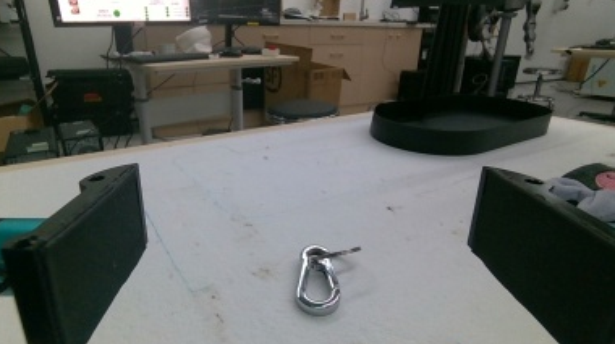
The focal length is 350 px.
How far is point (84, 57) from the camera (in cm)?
270.9
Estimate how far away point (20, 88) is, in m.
2.64
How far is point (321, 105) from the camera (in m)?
1.55
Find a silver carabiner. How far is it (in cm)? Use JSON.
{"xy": [318, 307], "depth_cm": 18.1}
